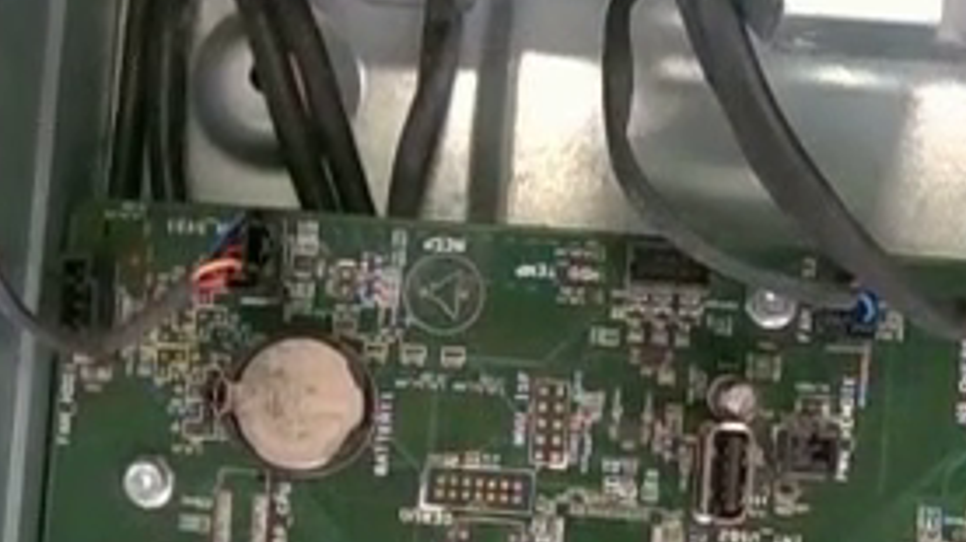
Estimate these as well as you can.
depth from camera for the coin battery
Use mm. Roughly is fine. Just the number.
211

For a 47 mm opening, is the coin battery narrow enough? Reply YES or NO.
YES

